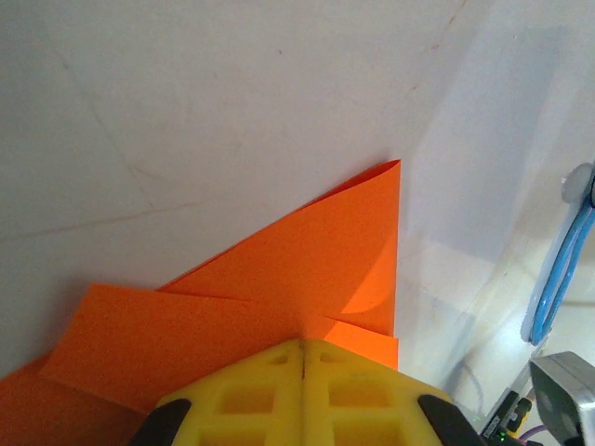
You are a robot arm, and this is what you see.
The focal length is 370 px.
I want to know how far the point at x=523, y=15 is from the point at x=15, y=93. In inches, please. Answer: 6.0in.
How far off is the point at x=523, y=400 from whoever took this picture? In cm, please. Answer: 50.8cm.
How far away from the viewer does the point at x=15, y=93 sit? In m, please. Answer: 0.039m.
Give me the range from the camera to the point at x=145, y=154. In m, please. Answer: 0.051m.
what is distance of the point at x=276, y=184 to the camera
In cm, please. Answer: 7.0cm.
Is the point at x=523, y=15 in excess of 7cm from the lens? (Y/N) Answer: Y.
